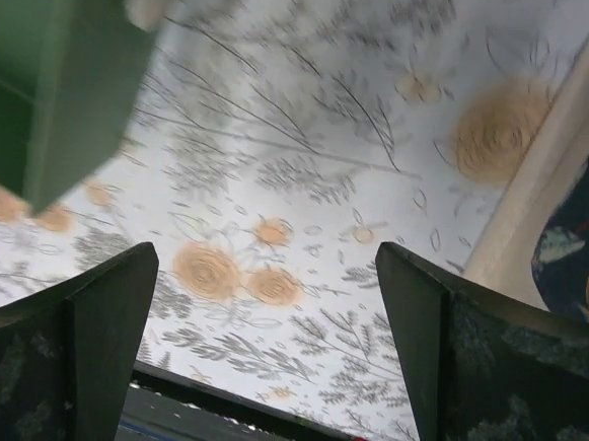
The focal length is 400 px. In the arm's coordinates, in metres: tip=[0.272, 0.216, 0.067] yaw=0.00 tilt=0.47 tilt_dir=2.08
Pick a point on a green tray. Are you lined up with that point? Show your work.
Green tray: at (58, 55)
Where the gripper would land: (293, 190)
Gap right in the picture ≈ -0.060 m
Gap up in the picture ≈ 0.071 m
Picture right, in the arm's axes = (cos(yaw), sin(yaw)) = (cos(0.00), sin(0.00)) = (1.000, 0.000)
Picture up, in the arm's axes = (-sin(yaw), cos(yaw)) = (0.000, 1.000)
Move = gap right * picture right + gap up * picture up = -0.060 * (1.000, 0.000) + 0.071 * (0.000, 1.000) = (-0.060, 0.071) m
Goal = tip + move = (0.272, 0.216) + (-0.060, 0.071) = (0.212, 0.287) m
Length of the move = sqrt((-0.060)^2 + 0.071^2) = 0.093 m
Lined up (within 0.02 m)? 0.093 >= 0.02, so no
